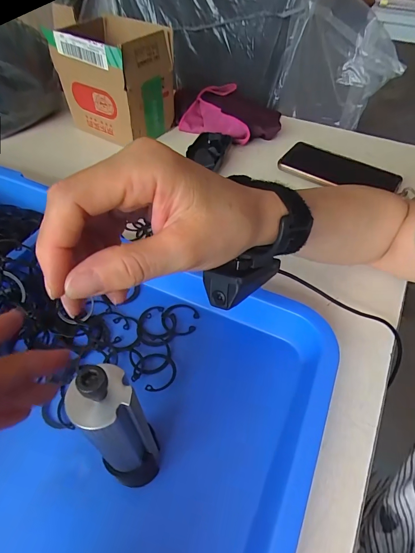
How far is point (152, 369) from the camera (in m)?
0.288
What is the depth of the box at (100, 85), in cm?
55.8
